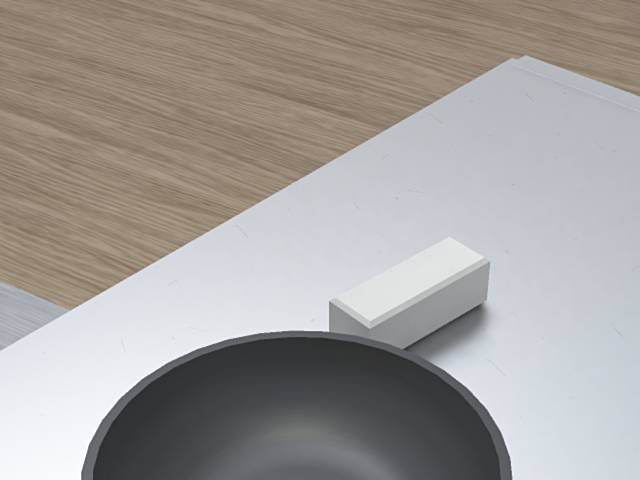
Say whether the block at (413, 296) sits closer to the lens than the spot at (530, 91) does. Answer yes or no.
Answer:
yes
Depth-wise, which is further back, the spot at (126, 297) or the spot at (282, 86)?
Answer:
Probably the spot at (282, 86).
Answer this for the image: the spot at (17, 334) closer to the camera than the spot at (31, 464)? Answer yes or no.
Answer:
no
